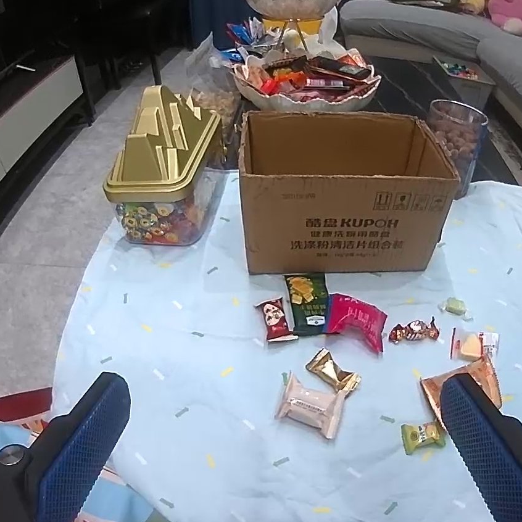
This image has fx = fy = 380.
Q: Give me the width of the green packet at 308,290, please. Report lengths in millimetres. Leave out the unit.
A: 46
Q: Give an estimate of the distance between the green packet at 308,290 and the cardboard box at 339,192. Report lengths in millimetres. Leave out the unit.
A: 128
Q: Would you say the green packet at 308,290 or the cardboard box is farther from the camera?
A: green packet
